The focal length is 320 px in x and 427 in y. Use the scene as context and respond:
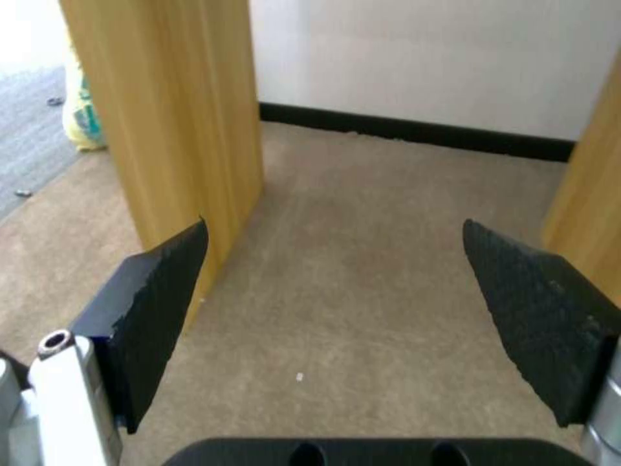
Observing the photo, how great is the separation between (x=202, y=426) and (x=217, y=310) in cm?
16.3

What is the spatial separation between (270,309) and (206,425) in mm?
181

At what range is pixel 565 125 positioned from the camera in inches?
32.67

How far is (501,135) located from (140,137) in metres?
0.902

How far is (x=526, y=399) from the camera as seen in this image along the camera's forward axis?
0.492 m

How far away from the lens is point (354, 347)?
0.540 metres

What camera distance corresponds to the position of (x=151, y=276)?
0.088 meters

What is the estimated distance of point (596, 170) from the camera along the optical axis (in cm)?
50.6

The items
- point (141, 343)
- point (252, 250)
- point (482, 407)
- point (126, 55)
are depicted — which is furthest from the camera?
point (252, 250)

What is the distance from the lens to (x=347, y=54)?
89.7 centimetres

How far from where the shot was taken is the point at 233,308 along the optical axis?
582mm

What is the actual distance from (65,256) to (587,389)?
2.663 ft

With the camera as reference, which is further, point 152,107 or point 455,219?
point 455,219

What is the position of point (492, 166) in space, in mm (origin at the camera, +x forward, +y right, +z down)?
(869, 505, -141)

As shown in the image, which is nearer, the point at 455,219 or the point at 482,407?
the point at 482,407

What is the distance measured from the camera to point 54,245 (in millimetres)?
666

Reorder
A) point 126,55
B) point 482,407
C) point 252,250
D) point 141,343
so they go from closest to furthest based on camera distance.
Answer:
point 141,343
point 126,55
point 482,407
point 252,250

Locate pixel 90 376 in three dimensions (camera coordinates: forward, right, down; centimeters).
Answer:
(6.9, -4.8, 2.3)

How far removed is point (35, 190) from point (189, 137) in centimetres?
54.1

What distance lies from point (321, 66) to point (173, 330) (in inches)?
36.51

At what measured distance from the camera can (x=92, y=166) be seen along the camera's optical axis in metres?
0.839

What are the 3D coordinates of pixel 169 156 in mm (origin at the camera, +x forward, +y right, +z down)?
(484, -218, -90)

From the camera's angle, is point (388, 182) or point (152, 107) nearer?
point (152, 107)
